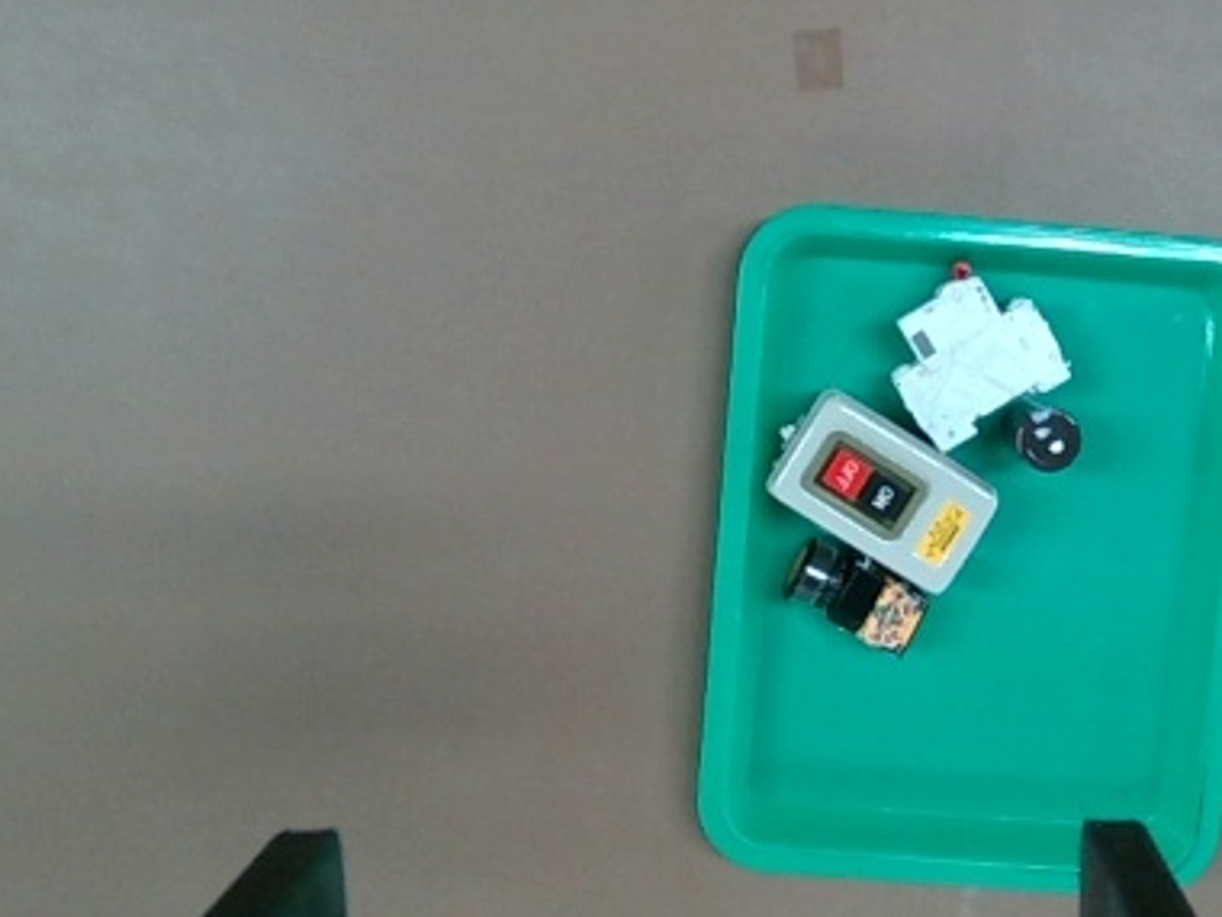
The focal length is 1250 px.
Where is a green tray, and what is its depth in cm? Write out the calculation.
Pixel: (1062, 693)
Endpoints: (959, 879), (1013, 225)
Span in the image = sqrt((1013 - 959)^2 + (879 - 225)^2) = 656 px
Real span ≈ 32.7 cm
Depth = focal length * real span / span in the image = 1250 * 32.7 / 656 = 62.3 cm
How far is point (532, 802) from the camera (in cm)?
64.3
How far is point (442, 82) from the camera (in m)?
0.614
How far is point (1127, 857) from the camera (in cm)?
13.6
